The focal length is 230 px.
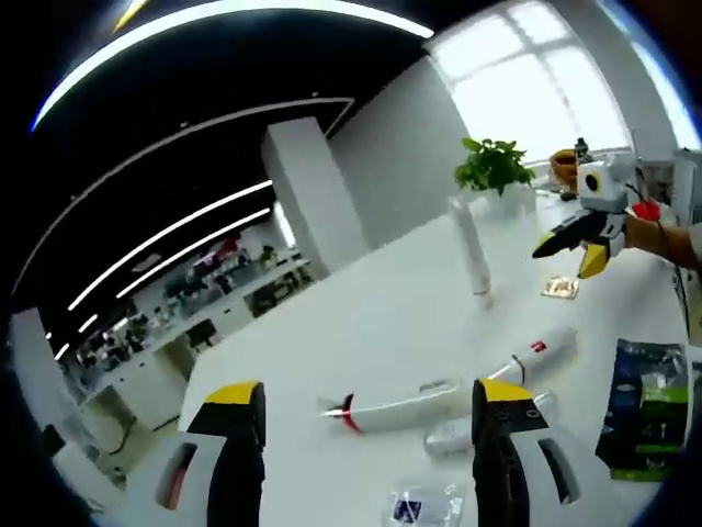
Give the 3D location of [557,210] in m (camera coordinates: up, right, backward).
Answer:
(0.250, 0.734, -0.617)

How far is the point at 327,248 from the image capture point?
9.263ft

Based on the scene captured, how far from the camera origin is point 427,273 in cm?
61.1

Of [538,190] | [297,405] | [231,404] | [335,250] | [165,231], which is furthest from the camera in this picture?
[165,231]

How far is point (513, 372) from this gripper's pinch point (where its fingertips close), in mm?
166

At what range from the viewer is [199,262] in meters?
4.079

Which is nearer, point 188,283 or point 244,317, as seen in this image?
point 244,317

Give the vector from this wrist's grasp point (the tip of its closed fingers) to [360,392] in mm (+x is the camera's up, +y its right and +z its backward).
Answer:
(-107, 0, -166)

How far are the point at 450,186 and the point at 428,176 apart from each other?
0.329m

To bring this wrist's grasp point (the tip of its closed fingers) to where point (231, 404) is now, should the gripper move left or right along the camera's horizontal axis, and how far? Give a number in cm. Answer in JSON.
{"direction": "left", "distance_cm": 5.1}

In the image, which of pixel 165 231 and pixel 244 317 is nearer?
pixel 244 317

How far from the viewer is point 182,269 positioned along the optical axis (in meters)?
4.026

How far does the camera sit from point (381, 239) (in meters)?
3.975

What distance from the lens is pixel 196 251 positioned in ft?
13.847

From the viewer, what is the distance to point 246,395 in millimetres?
83

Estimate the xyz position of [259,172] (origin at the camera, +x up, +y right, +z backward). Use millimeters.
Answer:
(2017, -2003, -3878)

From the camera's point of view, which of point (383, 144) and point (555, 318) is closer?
point (555, 318)

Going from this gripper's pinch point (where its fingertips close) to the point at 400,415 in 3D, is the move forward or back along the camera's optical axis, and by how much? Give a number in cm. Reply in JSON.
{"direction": "forward", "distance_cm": 7.4}

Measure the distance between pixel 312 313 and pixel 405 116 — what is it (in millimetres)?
2829

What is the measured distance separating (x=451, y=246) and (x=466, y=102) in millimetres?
2141

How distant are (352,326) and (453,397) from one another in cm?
33.3

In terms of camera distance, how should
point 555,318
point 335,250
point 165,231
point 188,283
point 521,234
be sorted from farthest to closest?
point 188,283 > point 165,231 > point 335,250 > point 521,234 > point 555,318

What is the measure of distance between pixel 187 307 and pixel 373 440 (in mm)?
4747

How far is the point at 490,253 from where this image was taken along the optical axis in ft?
1.794

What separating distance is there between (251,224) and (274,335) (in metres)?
4.935

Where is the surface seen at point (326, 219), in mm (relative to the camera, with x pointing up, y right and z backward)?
(718, -450, -2810)

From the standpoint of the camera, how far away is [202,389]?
17.85 inches
